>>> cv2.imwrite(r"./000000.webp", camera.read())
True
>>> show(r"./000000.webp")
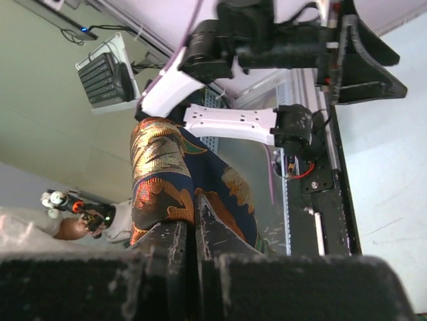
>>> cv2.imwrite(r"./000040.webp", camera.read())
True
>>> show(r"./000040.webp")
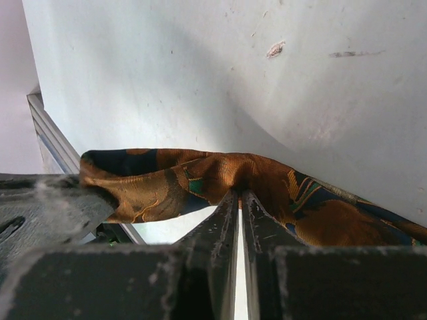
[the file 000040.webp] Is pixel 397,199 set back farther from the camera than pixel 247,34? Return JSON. {"answer": false}
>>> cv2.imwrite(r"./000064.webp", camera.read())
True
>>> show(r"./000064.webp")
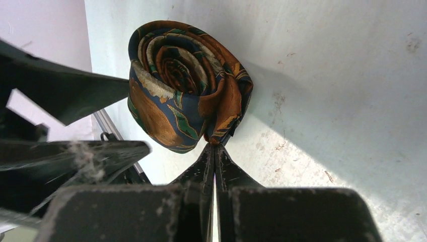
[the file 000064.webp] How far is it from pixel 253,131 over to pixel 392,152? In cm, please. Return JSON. {"answer_cm": 9}
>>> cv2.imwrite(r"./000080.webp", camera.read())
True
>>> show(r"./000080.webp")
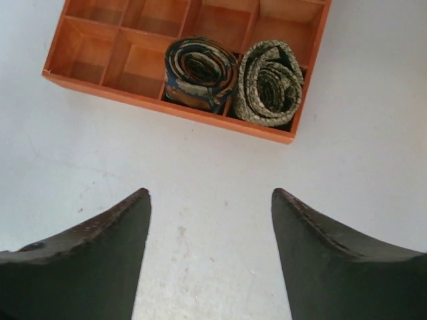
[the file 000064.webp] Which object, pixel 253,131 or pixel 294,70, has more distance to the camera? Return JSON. {"answer": "pixel 253,131"}
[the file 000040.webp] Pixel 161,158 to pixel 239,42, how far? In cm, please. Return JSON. {"answer_cm": 7}
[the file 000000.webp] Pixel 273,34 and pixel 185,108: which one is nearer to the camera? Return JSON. {"answer": "pixel 273,34"}
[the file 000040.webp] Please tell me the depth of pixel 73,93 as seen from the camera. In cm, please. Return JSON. {"answer_cm": 33}
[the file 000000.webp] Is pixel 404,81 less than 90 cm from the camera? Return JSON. {"answer": true}
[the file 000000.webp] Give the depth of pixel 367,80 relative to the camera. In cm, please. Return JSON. {"answer_cm": 35}
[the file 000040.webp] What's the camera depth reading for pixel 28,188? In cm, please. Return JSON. {"answer_cm": 13}
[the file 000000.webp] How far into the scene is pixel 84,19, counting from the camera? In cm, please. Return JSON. {"answer_cm": 73}
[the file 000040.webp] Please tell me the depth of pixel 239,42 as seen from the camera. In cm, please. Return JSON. {"answer_cm": 13}
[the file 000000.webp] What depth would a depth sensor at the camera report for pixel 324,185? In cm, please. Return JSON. {"answer_cm": 61}
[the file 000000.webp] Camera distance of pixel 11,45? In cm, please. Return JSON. {"answer_cm": 112}
